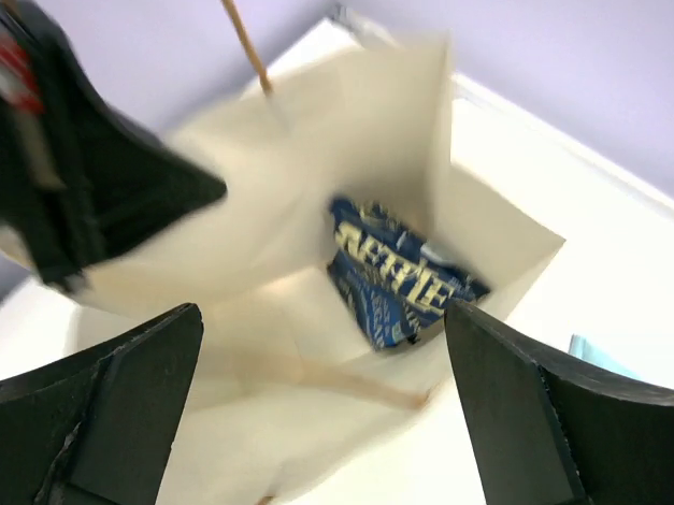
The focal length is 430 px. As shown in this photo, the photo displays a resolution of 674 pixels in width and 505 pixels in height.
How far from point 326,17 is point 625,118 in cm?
46.0

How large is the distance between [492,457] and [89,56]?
21.33 inches

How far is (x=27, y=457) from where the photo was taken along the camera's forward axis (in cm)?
6.6

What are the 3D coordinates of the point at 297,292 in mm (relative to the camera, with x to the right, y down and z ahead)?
(-41, 42, 440)

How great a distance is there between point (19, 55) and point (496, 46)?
53.7 cm

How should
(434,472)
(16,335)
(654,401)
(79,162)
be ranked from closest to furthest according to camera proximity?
1. (654,401)
2. (79,162)
3. (434,472)
4. (16,335)

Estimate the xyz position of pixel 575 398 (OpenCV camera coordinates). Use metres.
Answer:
(0.039, 0.024, 0.069)

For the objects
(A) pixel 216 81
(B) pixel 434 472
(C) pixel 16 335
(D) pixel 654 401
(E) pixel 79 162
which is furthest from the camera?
(A) pixel 216 81

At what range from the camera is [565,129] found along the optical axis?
21.19 inches

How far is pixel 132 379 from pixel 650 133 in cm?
55.6

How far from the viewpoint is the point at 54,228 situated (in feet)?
0.50

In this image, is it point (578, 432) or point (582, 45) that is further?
point (582, 45)

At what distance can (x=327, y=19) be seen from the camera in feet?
2.24

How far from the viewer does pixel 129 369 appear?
0.319 ft

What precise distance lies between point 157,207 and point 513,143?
0.49 meters

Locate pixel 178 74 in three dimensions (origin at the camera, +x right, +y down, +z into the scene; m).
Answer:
(-0.207, -0.233, 0.555)

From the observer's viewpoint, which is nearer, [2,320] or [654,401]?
[654,401]

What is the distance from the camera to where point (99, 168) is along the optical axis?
165 mm

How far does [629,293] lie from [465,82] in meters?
0.35

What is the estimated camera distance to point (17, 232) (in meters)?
0.15

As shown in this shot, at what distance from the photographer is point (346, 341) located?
1.406ft

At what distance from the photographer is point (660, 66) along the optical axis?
0.40m
